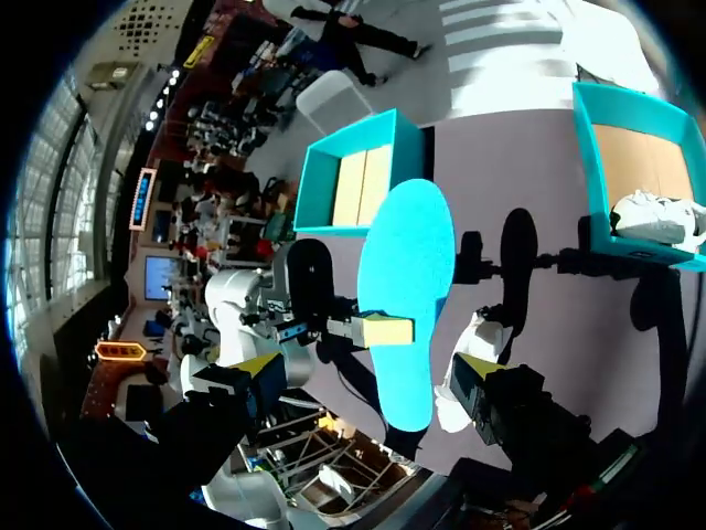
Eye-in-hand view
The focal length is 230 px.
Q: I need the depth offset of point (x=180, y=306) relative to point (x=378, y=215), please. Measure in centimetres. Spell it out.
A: one hundred eighty-three centimetres
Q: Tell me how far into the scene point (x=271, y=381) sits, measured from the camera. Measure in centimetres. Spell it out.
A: nine centimetres
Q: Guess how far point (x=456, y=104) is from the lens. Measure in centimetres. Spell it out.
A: one hundred twenty-two centimetres
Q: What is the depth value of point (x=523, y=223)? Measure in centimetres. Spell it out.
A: thirty-nine centimetres
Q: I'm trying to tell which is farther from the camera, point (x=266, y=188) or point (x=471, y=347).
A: point (x=266, y=188)
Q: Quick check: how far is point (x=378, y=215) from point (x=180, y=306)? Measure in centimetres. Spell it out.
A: two hundred ninety-one centimetres
